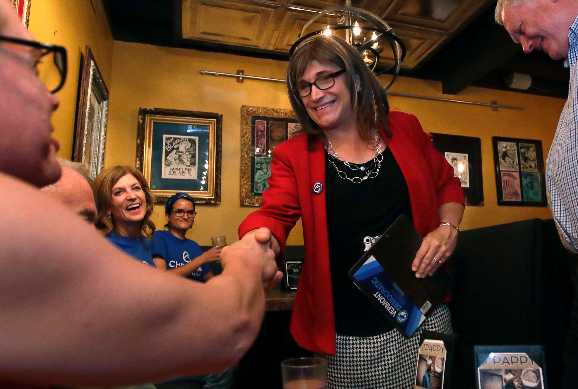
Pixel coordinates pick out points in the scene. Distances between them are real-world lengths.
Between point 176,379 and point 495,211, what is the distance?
4.24 metres

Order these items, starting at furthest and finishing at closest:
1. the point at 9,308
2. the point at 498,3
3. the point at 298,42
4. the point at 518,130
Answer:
1. the point at 518,130
2. the point at 298,42
3. the point at 498,3
4. the point at 9,308

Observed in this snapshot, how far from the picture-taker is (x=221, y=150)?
4.19 meters

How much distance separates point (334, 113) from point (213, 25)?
3035mm

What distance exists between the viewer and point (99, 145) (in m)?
3.46

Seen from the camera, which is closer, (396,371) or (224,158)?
(396,371)

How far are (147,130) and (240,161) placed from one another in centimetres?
96

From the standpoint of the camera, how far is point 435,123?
4.96 m

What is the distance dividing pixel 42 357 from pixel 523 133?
597 centimetres

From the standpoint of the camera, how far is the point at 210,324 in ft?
1.40

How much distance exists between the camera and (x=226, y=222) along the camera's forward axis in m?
4.16

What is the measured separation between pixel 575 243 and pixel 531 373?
1.62 feet

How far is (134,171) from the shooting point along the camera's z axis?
8.50 feet

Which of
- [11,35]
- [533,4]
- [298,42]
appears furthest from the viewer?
[298,42]

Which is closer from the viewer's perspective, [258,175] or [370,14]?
[370,14]

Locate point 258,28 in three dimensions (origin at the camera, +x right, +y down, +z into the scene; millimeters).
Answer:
(-299, -1601, 3988)

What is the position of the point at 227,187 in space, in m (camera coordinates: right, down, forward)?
(-0.63, -0.07, 4.23)

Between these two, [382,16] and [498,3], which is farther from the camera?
[382,16]

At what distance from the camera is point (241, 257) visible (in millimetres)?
613

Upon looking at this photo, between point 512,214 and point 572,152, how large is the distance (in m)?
4.34

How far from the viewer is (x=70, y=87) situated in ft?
8.61

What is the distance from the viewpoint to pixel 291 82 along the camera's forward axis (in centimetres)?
147

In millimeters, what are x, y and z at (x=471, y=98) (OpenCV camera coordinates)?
(2299, -1208, 5191)
